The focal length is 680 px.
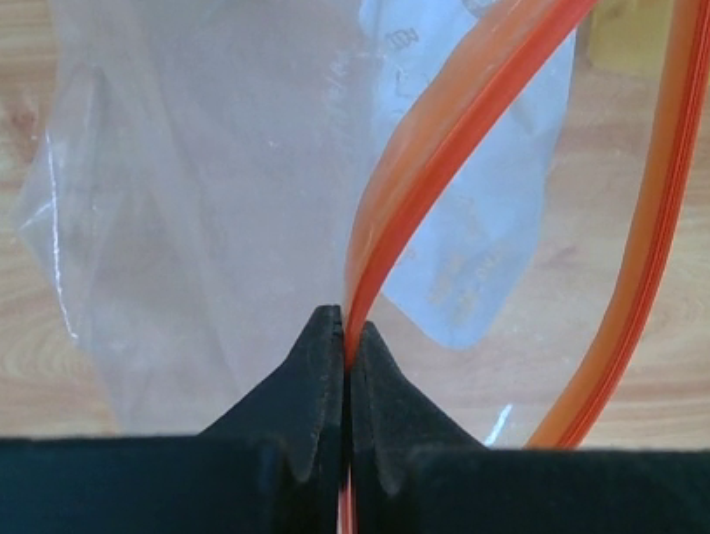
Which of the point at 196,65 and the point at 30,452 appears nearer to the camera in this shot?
the point at 30,452

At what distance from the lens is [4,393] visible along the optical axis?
0.351 meters

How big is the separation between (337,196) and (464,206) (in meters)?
0.067

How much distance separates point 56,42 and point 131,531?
35.0cm

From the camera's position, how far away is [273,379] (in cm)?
10.4

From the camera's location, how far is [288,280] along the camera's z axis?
356mm

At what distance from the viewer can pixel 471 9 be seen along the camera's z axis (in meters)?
0.340

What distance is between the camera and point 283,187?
1.146ft

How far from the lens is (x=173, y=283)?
351 mm

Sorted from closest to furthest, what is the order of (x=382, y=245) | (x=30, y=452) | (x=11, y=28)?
(x=30, y=452) → (x=382, y=245) → (x=11, y=28)

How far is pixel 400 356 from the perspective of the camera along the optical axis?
36.7 cm

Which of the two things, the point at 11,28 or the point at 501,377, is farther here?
the point at 501,377

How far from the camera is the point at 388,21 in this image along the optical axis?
0.339m

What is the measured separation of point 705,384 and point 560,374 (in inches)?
3.37

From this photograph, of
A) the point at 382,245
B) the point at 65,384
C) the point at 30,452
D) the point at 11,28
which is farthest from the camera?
the point at 65,384

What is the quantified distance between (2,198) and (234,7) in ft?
0.493

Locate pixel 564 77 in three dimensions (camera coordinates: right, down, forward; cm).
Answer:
(10.9, -9.9, 35.3)

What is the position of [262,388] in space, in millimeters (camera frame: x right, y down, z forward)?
(-14, 18, 100)

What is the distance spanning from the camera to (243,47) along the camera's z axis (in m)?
0.338

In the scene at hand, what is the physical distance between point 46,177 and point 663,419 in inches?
14.05

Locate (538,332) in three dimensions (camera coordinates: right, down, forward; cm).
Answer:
(9.9, 3.5, 37.2)

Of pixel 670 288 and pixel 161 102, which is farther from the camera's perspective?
pixel 670 288

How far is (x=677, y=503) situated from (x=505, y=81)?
0.286 ft
